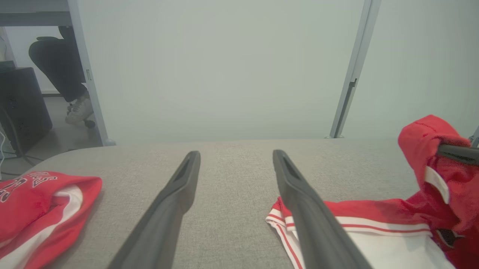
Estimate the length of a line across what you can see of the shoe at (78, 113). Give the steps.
Actual size ≈ 13.7 cm
Opposite edges: (74, 103), (82, 120)
Size in pixels = √((82 − 74)² + (120 − 103)²) = 19 px
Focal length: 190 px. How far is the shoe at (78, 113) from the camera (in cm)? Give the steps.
Distance = focal length × actual size ÷ size in pixels = 190 × 13.7 ÷ 19 = 137.0 cm
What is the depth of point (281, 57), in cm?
68.5
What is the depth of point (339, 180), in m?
0.316
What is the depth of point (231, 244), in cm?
20.6
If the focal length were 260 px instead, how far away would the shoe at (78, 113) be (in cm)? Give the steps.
Distance = focal length × actual size ÷ size in pixels = 260 × 13.7 ÷ 19 = 187.5 cm
